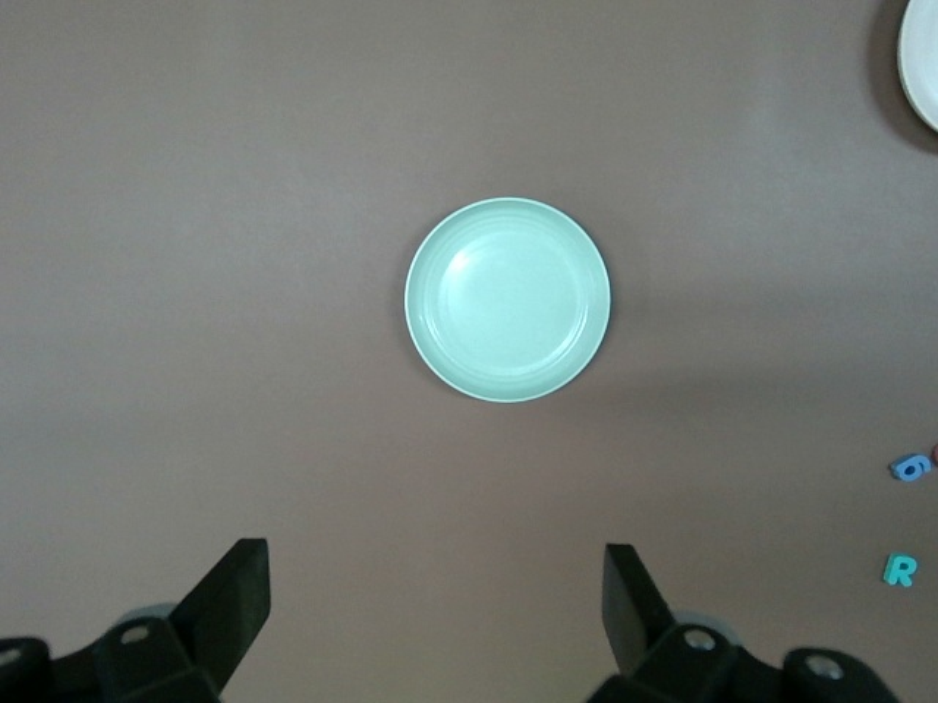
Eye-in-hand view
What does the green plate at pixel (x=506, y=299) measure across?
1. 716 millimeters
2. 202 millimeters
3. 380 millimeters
2. 202 millimeters
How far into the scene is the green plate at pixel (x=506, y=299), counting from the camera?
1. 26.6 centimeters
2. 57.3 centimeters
2. 57.3 centimeters
